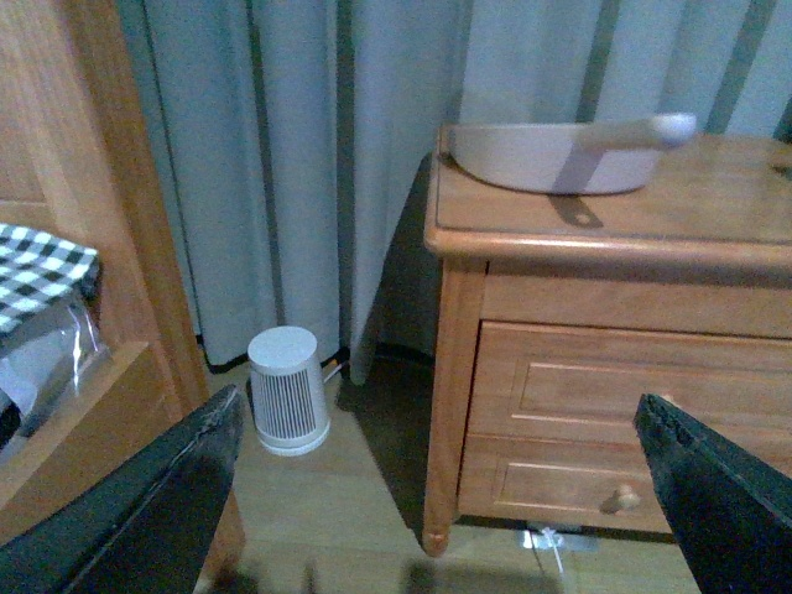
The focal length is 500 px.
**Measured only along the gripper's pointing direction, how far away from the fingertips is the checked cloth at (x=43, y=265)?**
26.4 centimetres

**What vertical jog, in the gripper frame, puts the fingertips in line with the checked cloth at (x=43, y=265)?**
Down by 9.3 centimetres

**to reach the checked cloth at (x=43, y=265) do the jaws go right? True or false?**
False

